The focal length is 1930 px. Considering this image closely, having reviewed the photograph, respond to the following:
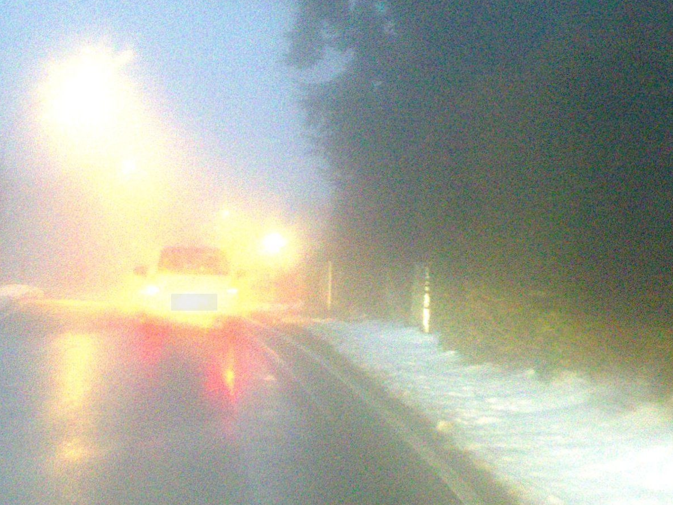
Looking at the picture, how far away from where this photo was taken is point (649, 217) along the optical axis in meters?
13.3

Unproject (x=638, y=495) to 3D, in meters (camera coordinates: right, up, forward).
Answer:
(1.76, -1.41, 11.29)

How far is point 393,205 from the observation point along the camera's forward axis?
108 feet

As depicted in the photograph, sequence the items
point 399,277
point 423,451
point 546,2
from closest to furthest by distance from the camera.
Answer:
point 423,451 → point 399,277 → point 546,2

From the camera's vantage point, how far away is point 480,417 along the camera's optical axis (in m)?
16.4

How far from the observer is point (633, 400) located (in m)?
14.4

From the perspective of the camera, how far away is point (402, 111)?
1232 inches

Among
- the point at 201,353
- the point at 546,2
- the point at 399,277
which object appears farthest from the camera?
the point at 546,2

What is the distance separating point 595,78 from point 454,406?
438 centimetres

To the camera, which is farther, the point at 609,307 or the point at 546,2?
the point at 546,2

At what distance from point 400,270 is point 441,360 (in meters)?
11.7

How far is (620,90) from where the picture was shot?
537 inches

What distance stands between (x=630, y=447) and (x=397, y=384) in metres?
7.16

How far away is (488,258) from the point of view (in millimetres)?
19890

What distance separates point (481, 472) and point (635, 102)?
2.76 meters

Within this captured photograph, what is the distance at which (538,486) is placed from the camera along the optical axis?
1177cm

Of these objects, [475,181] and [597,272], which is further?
[475,181]

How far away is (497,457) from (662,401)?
6.25 feet

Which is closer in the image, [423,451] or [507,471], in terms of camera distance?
[507,471]

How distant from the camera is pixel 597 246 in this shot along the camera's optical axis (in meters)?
14.2

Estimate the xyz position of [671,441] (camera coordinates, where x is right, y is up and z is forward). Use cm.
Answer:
(226, -127, 1306)

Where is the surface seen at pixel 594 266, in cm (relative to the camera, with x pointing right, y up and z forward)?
(191, -10, 1432)

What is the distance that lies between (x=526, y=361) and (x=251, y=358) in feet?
35.2
